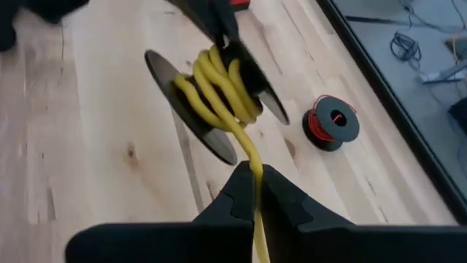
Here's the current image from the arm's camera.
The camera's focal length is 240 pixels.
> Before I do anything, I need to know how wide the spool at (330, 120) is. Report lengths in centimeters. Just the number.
7.2
